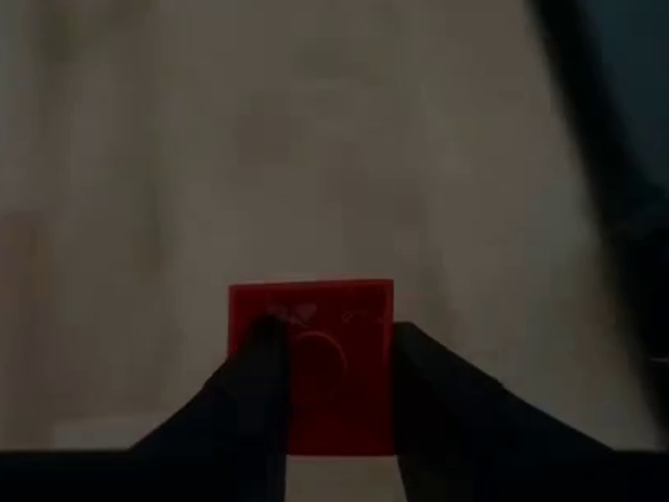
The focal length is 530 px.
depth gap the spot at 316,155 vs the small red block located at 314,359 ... 10.2cm
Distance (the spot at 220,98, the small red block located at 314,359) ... 14.1cm
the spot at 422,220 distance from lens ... 19.2cm
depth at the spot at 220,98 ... 20.5cm
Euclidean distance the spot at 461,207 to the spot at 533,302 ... 4.1cm
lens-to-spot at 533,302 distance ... 18.5cm
